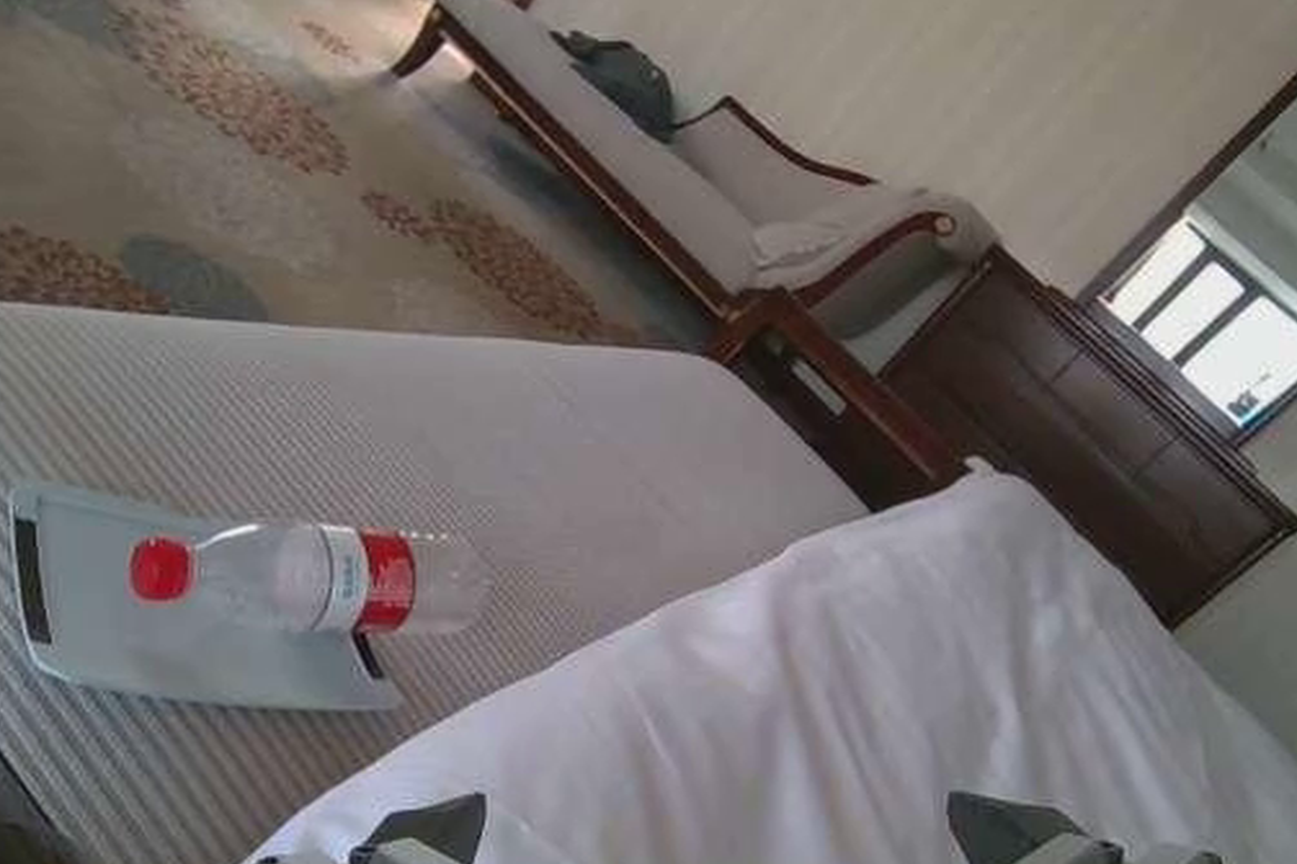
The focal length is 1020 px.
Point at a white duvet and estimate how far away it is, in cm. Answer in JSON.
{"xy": [767, 741], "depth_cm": 48.1}
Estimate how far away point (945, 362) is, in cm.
308.6
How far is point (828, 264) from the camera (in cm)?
291.6
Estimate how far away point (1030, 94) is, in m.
3.268
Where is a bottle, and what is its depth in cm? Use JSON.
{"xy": [284, 579], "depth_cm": 55.4}
